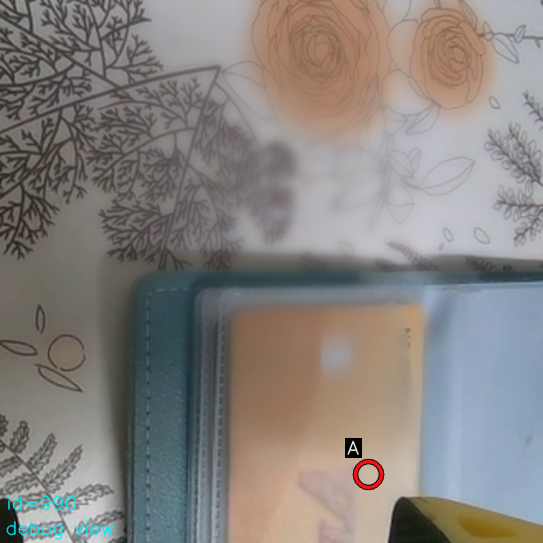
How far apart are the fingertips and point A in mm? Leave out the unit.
65

